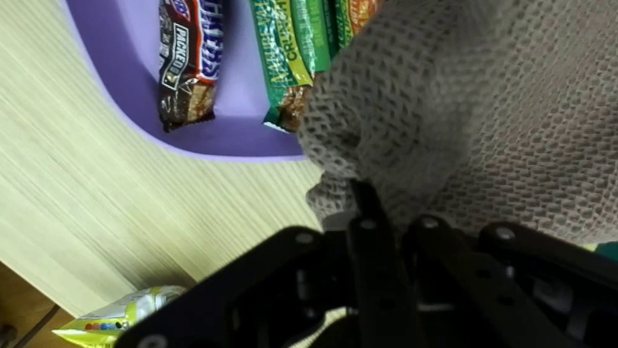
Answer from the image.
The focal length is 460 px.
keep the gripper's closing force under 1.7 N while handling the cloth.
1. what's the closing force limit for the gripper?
1.7 N
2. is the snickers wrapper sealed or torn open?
looks sealed
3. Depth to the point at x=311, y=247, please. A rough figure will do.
Its depth is about 12cm.
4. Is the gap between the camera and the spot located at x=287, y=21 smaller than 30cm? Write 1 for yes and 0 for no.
1
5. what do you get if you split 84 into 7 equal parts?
each part would be 12.
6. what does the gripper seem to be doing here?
handling a grey cloth
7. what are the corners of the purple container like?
rounded
